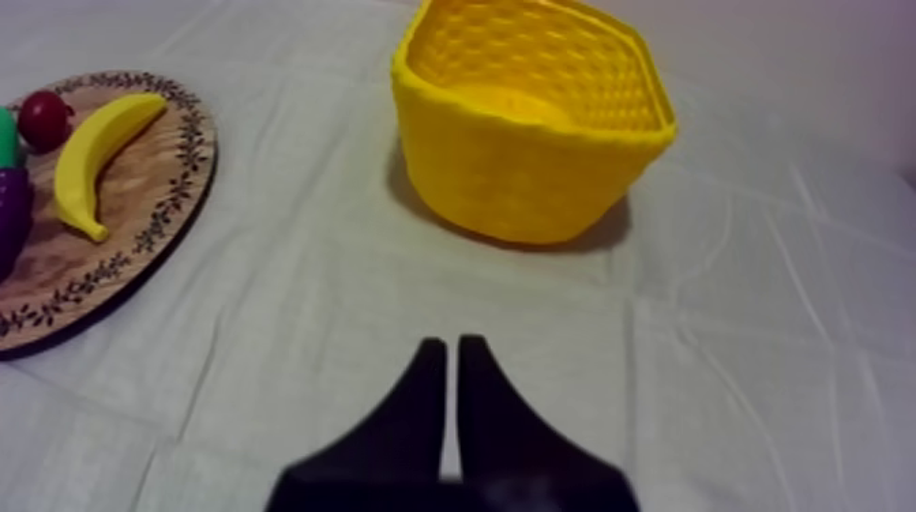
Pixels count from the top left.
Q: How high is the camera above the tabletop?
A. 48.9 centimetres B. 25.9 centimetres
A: B.
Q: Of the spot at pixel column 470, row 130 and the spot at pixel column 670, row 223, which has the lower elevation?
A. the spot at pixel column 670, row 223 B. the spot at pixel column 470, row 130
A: A.
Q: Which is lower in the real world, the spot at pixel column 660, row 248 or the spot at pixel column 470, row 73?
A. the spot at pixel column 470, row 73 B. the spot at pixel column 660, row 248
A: B.
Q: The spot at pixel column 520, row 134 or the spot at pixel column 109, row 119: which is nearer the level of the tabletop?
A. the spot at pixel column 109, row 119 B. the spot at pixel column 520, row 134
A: A.
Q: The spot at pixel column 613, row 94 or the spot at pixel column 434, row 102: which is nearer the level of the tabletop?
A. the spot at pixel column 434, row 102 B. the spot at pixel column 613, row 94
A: B.
